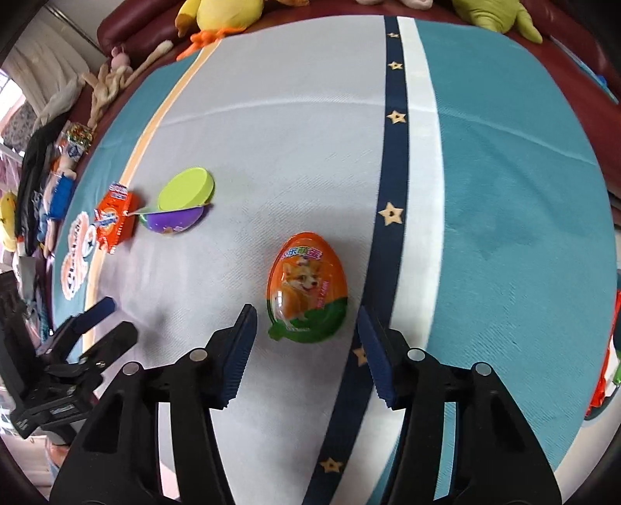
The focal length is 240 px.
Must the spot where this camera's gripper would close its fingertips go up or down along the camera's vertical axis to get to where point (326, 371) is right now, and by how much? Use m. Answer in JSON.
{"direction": "down", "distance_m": 0.039}

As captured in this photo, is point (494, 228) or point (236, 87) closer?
point (494, 228)

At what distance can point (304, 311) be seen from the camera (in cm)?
12.8

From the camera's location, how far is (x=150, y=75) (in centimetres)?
40.7

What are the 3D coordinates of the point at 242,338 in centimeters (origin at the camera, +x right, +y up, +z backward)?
(-2.8, -3.8, -9.4)

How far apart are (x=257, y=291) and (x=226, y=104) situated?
0.720 ft

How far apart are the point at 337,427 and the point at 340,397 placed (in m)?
0.023

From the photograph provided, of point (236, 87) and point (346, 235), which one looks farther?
point (236, 87)

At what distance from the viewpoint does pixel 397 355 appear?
0.078 meters

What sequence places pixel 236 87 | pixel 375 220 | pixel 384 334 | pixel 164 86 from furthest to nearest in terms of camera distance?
pixel 164 86 → pixel 236 87 → pixel 375 220 → pixel 384 334

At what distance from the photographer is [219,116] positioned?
0.743ft

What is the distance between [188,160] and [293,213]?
147mm

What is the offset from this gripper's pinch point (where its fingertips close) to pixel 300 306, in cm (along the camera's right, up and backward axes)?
(-0.5, 0.6, 0.1)

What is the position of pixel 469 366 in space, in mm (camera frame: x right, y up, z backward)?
(101, -72, -110)

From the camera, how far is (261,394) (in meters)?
0.141

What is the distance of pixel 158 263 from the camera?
0.195 m

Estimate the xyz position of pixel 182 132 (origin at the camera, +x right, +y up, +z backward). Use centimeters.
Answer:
(-15.5, 14.6, -24.1)

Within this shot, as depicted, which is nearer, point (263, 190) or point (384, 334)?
point (384, 334)

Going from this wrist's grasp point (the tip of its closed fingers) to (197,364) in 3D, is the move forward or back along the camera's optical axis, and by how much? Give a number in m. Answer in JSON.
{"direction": "back", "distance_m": 0.059}

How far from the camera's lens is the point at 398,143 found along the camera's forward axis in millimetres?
160

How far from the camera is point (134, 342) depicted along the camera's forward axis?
125 mm

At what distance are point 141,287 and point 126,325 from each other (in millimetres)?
85

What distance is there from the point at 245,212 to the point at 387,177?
0.109m

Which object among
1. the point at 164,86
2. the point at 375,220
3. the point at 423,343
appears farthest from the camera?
the point at 164,86

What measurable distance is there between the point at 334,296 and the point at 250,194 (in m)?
0.105

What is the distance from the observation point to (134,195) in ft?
0.662

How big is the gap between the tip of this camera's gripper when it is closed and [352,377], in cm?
4.9
